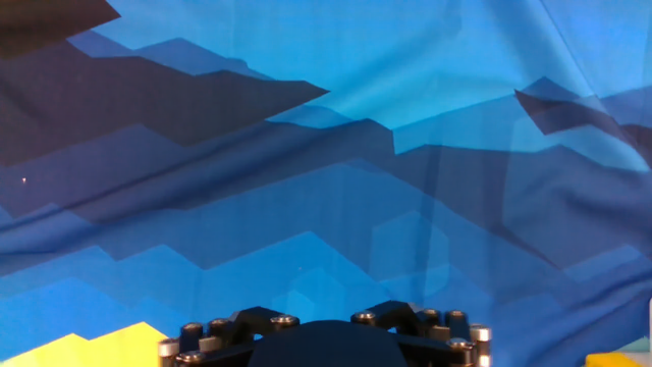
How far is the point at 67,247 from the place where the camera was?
443mm

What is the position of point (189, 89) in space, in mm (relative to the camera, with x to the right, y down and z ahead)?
(-134, -97, 442)

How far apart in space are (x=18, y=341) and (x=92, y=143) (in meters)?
0.205

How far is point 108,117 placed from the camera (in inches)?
17.37

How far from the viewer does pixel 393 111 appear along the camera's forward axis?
444mm

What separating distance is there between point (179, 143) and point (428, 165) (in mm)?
241

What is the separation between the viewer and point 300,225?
447 mm

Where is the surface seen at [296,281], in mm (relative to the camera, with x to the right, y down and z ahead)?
(-32, 89, 448)

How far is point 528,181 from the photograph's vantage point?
446 millimetres

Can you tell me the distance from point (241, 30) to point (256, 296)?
256 millimetres

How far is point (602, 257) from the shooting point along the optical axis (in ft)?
1.468

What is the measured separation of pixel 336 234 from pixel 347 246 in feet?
0.051

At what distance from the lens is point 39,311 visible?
0.444 m

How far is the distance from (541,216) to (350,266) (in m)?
0.190

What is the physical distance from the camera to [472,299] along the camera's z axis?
1.469 ft

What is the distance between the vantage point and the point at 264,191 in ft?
1.461

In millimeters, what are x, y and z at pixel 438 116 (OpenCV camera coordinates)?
(105, -71, 444)

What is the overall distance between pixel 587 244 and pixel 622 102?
0.141 metres
